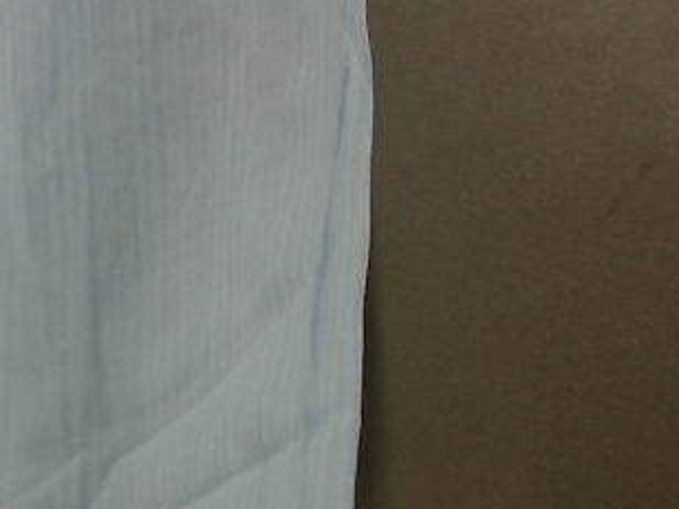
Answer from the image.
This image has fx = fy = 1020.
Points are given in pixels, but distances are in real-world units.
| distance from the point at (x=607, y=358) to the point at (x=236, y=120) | 144mm. |
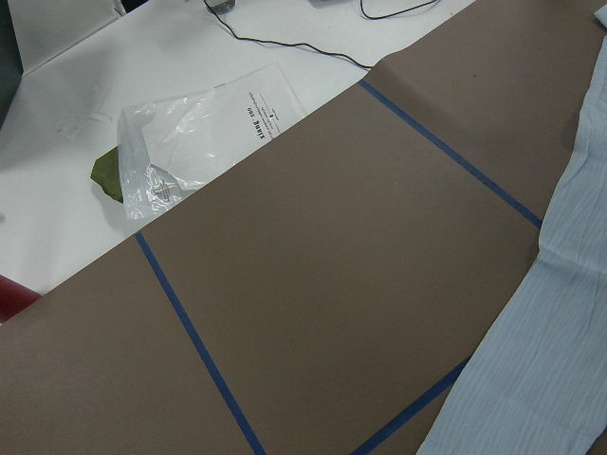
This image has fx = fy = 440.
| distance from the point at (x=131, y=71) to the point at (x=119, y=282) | 581mm. |
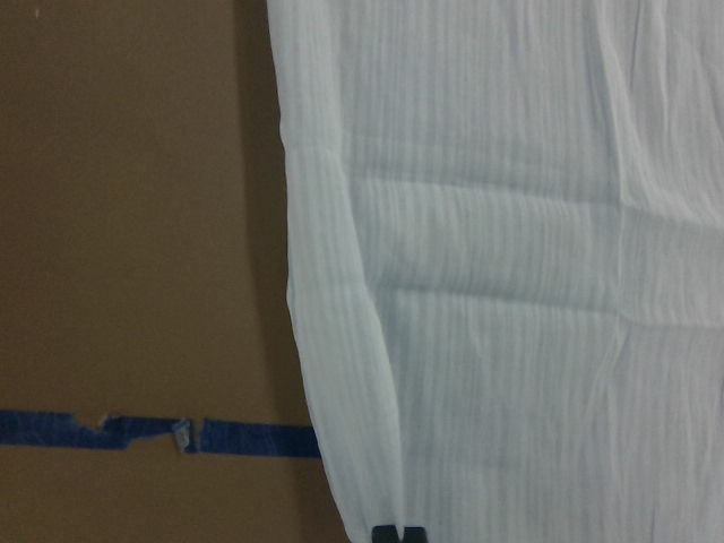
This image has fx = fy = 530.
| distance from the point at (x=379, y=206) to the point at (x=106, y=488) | 125mm. |
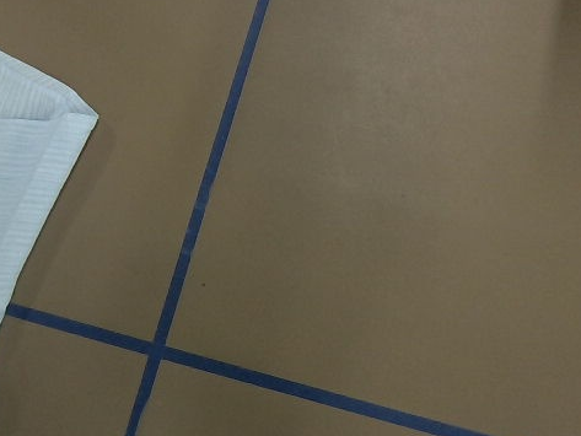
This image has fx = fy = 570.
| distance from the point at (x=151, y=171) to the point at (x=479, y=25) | 306mm. |
